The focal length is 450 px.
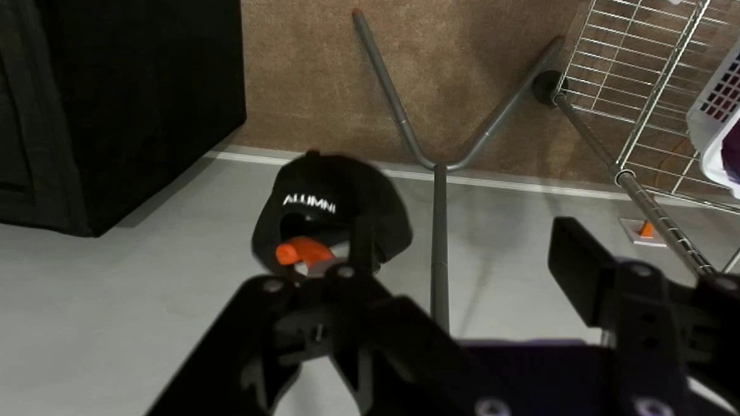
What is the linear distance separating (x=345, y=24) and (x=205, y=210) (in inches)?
24.12

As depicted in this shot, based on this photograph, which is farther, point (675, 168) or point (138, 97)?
point (675, 168)

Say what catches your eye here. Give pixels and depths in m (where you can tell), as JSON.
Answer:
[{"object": "cap", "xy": [330, 180]}, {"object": "box", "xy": [144, 91], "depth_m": 0.858}, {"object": "rack", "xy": [668, 72], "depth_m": 0.598}, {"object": "pole", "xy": [440, 246], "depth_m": 0.792}, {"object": "basket", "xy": [722, 106], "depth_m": 0.545}, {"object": "hook", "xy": [304, 250]}]

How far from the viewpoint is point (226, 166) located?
1.32 metres

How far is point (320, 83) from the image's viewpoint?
51.52 inches

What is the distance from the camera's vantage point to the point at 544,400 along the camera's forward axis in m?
0.08

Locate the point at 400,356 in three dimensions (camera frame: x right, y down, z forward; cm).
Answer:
(0.6, 2.8, 8.6)

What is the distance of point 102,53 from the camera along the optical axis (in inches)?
28.93

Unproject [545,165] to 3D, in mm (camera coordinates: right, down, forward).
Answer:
(523, -128, 1339)

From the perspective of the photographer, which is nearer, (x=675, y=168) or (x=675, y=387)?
(x=675, y=387)

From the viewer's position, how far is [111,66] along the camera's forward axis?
2.498 ft

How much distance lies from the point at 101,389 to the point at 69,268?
0.33 metres

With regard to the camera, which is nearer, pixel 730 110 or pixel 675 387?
pixel 675 387

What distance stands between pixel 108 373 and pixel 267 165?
75.9cm

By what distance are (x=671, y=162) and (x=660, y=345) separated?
139.8 cm

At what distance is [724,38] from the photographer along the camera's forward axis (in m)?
1.12

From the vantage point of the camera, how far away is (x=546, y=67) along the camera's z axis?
1.18m

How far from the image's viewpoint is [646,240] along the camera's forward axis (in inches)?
44.27
